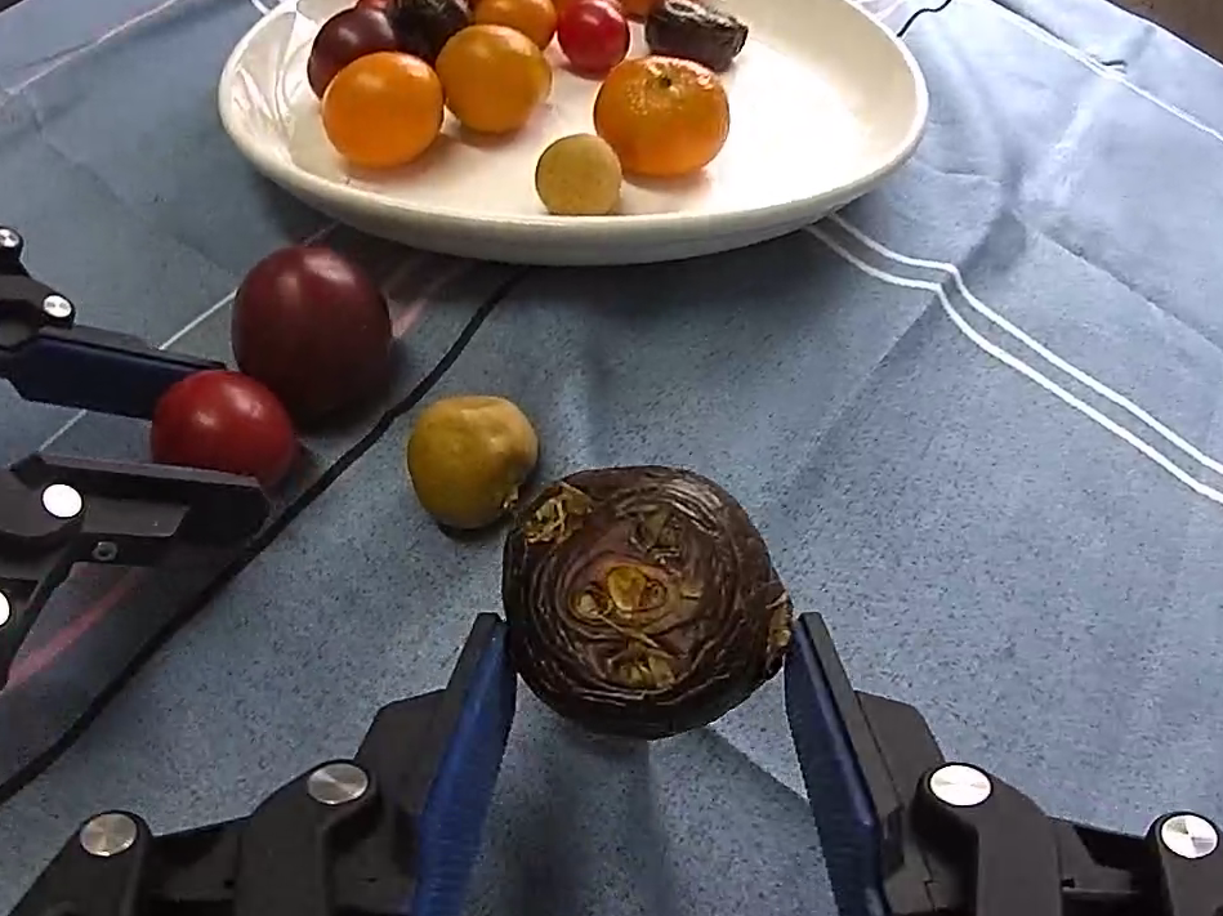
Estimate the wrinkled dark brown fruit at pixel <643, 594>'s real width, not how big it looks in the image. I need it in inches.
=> I'd put it at 1.6 inches.
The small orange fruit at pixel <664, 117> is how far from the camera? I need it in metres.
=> 0.225 metres.
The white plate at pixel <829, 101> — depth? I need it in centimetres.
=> I'd estimate 28.3 centimetres.
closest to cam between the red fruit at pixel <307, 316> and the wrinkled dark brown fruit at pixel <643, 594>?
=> The wrinkled dark brown fruit, by the look of it.
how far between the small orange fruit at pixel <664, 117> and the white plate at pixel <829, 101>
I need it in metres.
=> Somewhere around 0.093 metres.
